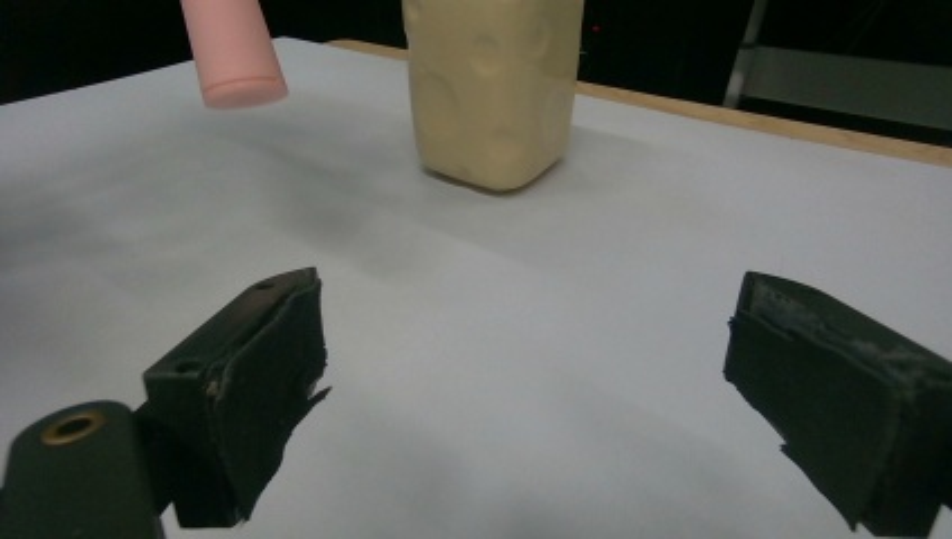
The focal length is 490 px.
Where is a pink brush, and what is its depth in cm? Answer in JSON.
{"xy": [232, 50], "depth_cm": 17.5}
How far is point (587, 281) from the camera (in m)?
0.235
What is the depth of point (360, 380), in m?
0.190
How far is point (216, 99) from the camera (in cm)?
18.2
